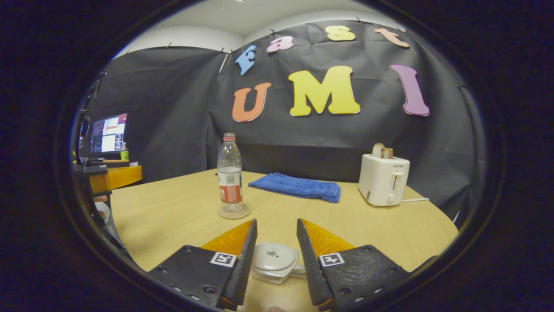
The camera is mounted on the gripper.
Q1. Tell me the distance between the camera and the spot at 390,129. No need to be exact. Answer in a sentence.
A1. The photo places the spot at 390,129 at a depth of 48 centimeters.

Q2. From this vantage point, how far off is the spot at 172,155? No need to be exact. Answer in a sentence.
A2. From the viewpoint of this photo, the spot at 172,155 is 100 centimeters away.

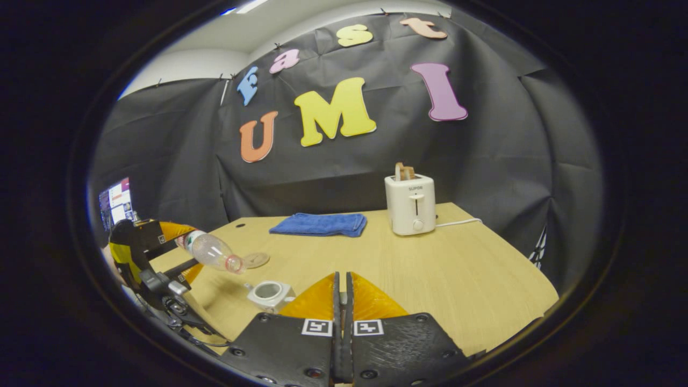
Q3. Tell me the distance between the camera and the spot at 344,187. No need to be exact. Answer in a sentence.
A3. The photo places the spot at 344,187 at a depth of 80 centimeters.

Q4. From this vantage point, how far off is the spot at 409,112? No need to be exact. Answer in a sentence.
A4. From the viewpoint of this photo, the spot at 409,112 is 57 centimeters away.

